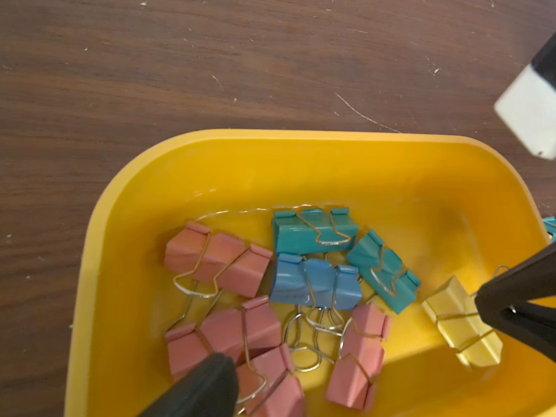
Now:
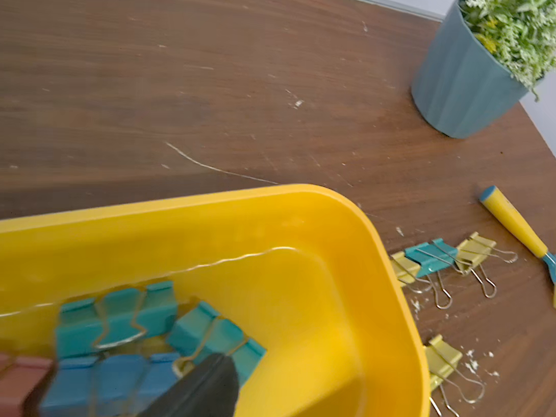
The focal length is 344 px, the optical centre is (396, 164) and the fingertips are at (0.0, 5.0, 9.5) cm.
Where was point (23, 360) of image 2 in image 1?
[254, 247]
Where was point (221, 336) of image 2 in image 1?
[387, 262]
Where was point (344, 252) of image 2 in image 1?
[490, 207]
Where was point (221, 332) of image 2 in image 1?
[388, 259]
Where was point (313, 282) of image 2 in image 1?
[456, 233]
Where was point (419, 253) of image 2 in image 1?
[549, 225]
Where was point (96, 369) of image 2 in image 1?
[302, 266]
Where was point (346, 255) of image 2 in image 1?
[491, 211]
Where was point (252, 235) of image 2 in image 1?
[412, 180]
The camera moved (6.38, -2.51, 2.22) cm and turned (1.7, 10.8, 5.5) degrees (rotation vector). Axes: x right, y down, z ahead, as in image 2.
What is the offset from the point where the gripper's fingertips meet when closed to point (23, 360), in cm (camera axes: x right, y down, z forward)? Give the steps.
Match in image 1: (254, 247)
Lens distortion: small
With the camera's turn undone = (254, 247) rotated by (-1.7, -10.8, -5.5) degrees = (180, 285)
Parallax in x = 180 − 23 = 157 px
Pixels from centre = 180 − 396 = -216 px
Depth = (focal length × move right − pixels from centre × move ahead) / parallax = (344 × 6.38 − (-216) × 2.22) / 157 = (2194.72 − (-479.52)) / 157 = 2674.24 / 157 = 17.0 cm
Right of the camera ≈ -18.6 cm
Down from the camera ≈ 9.0 cm
Offset = (right, down, depth) − fingertips = (-18.6, 9.0, 17.0) − (0.0, 5.0, 9.5) = (-18.6, 4.0, 7.5) cm
Between the fingers? no
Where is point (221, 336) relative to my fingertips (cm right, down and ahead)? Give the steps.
Match in image 1: (387, 262)
Lens distortion: small
With the camera's turn undone = (387, 262) rotated by (-1.7, -10.8, -5.5) degrees = (331, 279)
Parallax in x = 331 − 221 = 110 px
Pixels from centre = 331 − 396 = -65 px
Depth = (focal length × move right − pixels from centre × move ahead) / parallax = (344 × 6.38 − (-65) × 2.22) / 110 = (2194.72 − (-144.3)) / 110 = 2339.02 / 110 = 21.3 cm
Right of the camera ≈ -10.9 cm
Down from the camera ≈ 9.8 cm
Offset = (right, down, depth) − fingertips = (-10.9, 9.8, 21.3) − (0.0, 5.0, 9.5) = (-10.9, 4.8, 11.8) cm
Between the fingers? no
